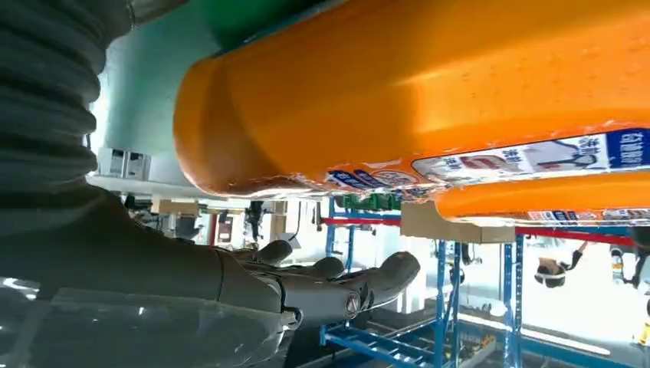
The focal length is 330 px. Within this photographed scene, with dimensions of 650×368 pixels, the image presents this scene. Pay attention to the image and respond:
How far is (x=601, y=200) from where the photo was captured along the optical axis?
0.752ft

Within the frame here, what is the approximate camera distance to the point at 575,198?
23.9 cm

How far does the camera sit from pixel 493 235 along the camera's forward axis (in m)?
0.731

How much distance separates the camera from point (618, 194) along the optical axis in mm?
222

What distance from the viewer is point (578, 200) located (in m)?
0.238

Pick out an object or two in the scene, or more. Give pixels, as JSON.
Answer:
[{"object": "bottle", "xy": [428, 92]}]
